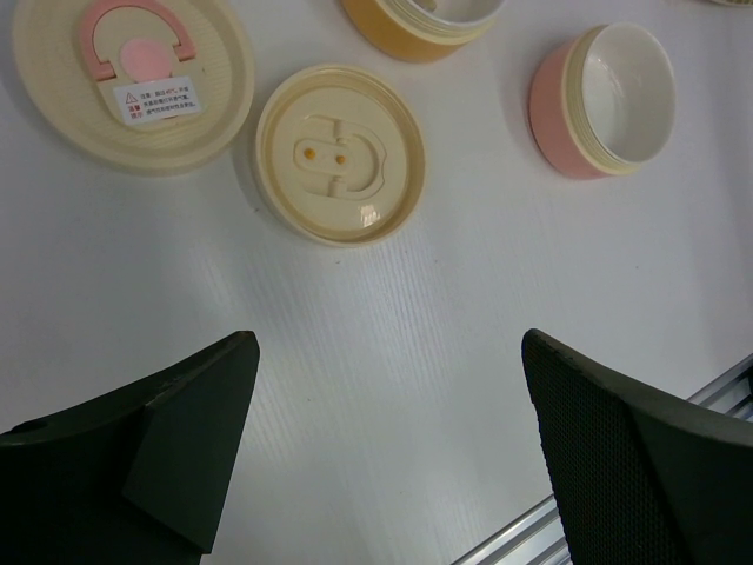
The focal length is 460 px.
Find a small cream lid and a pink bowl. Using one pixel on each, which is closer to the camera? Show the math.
Small cream lid: pixel (341, 159), depth ≈ 30.1 cm
Pink bowl: pixel (555, 141), depth ≈ 35.9 cm
Comparison: 30.1 < 35.9
Answer: small cream lid
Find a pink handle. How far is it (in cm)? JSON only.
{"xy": [100, 70], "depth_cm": 23.4}
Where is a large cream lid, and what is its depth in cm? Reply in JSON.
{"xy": [82, 50], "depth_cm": 23.0}
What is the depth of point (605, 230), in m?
0.417
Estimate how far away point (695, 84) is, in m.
0.467
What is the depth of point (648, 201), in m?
0.441
